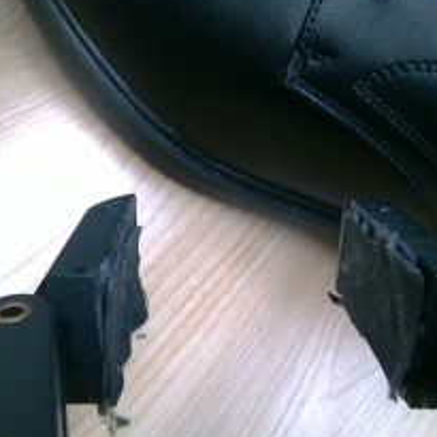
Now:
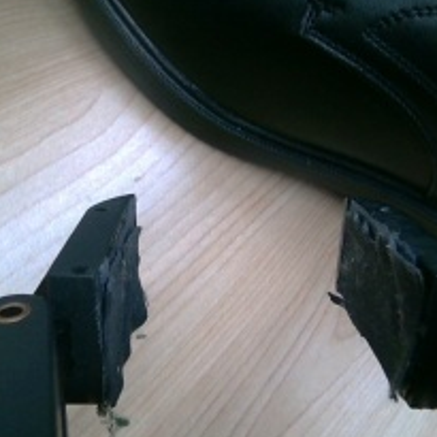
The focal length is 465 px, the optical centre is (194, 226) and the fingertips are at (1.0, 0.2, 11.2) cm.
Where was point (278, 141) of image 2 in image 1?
[259, 188]
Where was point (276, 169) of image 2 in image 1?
[261, 215]
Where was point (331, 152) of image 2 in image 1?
[320, 201]
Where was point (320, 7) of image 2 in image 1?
[308, 54]
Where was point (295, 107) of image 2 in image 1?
[281, 156]
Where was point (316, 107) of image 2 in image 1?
[304, 158]
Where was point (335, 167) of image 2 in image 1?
[325, 215]
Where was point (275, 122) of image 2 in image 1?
[261, 169]
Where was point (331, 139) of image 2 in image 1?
[320, 190]
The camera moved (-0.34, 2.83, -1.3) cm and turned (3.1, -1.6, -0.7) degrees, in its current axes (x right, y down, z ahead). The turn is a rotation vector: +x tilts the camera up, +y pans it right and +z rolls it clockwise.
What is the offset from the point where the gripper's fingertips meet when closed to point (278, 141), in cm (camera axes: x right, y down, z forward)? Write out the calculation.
Match in image 1: (259, 188)
Lens distortion: small
Corrected for the turn = (259, 188) rotated by (-3.1, 1.6, 0.7) degrees = (272, 214)
Parallax in y = 214 - 141 = 73 px
Pixels from centre = 214 - 226 = -12 px
Depth = (focal length * move down - pixels from centre * move ahead) / parallax = (465 * 2.83 - (-12) * (-1.3)) / 73 = (1315.95 - 15.6) / 73 = 1300.35 / 73 = 17.8 cm
Right of the camera = (x - centre x) * depth / focal length = (278 - 194) * 17.8 / 465 = 3.2 cm
Down from the camera = (y - centre y) * depth / focal length = (141 - 226) * 17.8 / 465 = -3.3 cm
Offset = (right, down, depth) - fingertips = (3.2, -3.3, 17.8) - (1.0, 0.2, 11.2) = (2.2, -3.5, 6.6) cm
Between the fingers? no
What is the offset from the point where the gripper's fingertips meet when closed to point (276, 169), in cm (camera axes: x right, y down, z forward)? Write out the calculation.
Match in image 1: (261, 215)
Lens distortion: small
Corrected for the turn = (261, 215) rotated by (-3.1, 1.6, 0.7) degrees = (274, 241)
Parallax in y = 241 - 169 = 72 px
Pixels from centre = 241 - 226 = 15 px
Depth = (focal length * move down - pixels from centre * move ahead) / parallax = (465 * 2.83 - 15 * (-1.3)) / 72 = (1315.95 - (-19.5)) / 72 = 1335.45 / 72 = 18.5 cm
Right of the camera = (x - centre x) * depth / focal length = (276 - 194) * 18.5 / 465 = 3.3 cm
Down from the camera = (y - centre y) * depth / focal length = (169 - 226) * 18.5 / 465 = -2.3 cm
Offset = (right, down, depth) - fingertips = (3.3, -2.3, 18.5) - (1.0, 0.2, 11.2) = (2.3, -2.5, 7.3) cm
Between the fingers? no
